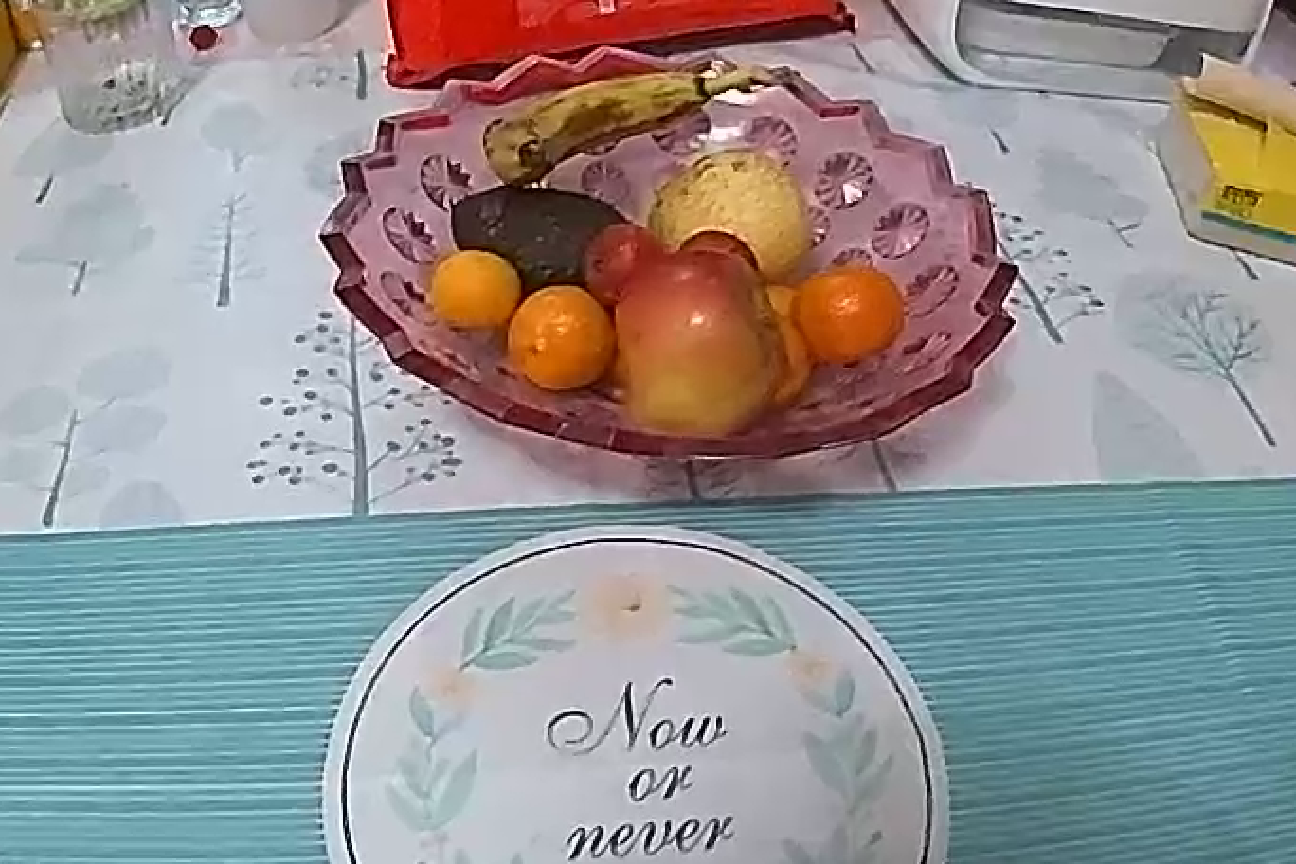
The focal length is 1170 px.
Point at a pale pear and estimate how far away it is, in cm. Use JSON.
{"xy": [734, 213], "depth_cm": 44.8}
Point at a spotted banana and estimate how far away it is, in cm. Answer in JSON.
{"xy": [611, 118], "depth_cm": 49.3}
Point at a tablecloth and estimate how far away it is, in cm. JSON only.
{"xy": [42, 692], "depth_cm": 39.4}
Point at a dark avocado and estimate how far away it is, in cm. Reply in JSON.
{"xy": [529, 232], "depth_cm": 45.4}
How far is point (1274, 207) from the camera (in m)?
0.514
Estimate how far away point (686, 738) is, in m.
0.377
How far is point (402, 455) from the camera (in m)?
0.458
